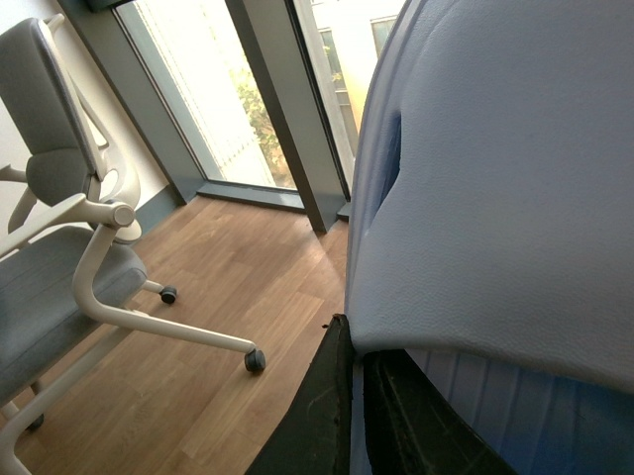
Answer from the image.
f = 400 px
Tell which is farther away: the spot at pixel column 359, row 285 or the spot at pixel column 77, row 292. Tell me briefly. Looks like the spot at pixel column 77, row 292.
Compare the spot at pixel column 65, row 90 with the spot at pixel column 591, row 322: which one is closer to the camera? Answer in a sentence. Pretty sure it's the spot at pixel column 591, row 322.
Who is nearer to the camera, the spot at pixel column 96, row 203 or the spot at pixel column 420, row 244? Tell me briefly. the spot at pixel column 420, row 244
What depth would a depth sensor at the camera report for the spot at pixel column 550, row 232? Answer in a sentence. The camera is 63 mm from the spot at pixel column 550, row 232.
